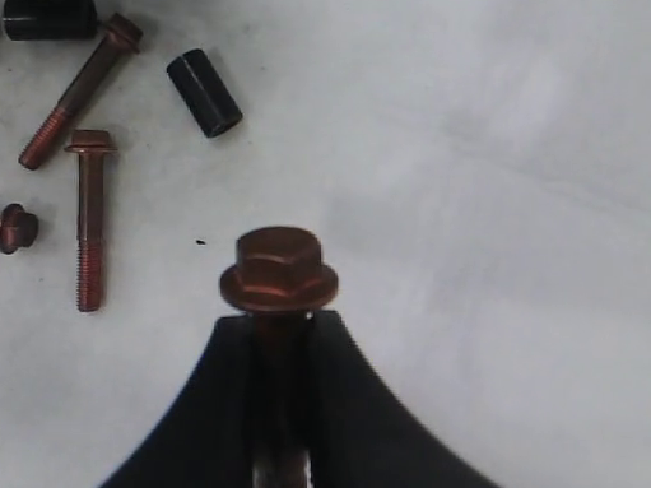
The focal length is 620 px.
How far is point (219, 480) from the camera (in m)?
0.066
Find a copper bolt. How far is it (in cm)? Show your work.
Position in the image: (122, 36)
Opposite edges: (37, 167), (131, 22)
Apparent span = sqrt((131 - 37)^2 + (167 - 22)^2) = 173 px
True span: about 7.2 cm
Depth = focal length * true span / apparent span = 620 * 7.2 / 173 = 25.8 cm
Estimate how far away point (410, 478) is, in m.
0.065
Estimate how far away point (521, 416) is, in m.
0.256
